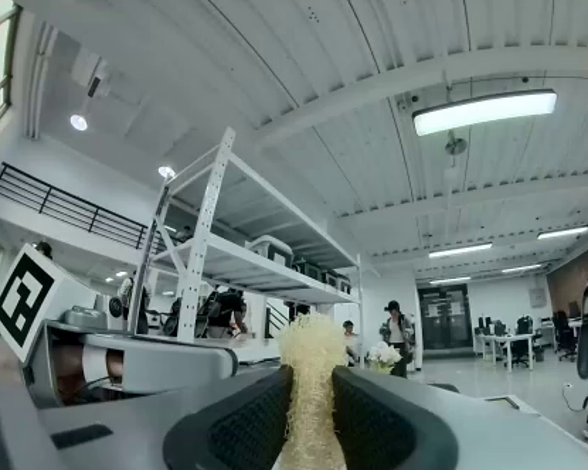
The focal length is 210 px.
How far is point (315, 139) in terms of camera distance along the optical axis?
2.156 m

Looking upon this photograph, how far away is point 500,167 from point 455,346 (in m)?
4.480

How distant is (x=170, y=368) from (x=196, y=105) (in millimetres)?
2215

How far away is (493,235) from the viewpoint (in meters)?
3.314

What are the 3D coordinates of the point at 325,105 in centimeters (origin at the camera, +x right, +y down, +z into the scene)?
(23.4, -105.8, 162.1)

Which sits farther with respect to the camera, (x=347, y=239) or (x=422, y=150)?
(x=347, y=239)

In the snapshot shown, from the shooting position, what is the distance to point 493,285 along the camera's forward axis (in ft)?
12.484

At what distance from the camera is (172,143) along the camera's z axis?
2.126 metres

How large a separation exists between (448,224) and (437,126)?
100.22 inches

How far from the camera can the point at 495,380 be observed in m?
2.261

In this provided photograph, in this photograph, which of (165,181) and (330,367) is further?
(165,181)

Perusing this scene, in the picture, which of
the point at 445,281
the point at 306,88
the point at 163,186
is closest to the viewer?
the point at 163,186

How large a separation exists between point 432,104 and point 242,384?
7.477 ft

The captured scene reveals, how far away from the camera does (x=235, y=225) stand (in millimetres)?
1629

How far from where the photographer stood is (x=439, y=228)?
3.447 m

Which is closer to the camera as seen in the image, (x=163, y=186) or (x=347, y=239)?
(x=163, y=186)

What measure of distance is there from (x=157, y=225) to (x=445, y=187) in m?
3.198

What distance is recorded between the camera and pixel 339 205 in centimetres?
321.5

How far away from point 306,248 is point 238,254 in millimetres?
1140

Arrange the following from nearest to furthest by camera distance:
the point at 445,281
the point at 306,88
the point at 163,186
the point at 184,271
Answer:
the point at 184,271, the point at 163,186, the point at 306,88, the point at 445,281

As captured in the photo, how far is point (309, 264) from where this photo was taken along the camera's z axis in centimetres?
161.8

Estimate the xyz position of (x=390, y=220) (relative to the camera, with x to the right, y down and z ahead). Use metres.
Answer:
(1.458, -0.250, 3.077)

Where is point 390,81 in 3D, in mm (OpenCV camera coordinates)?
(680, -1163, 1346)
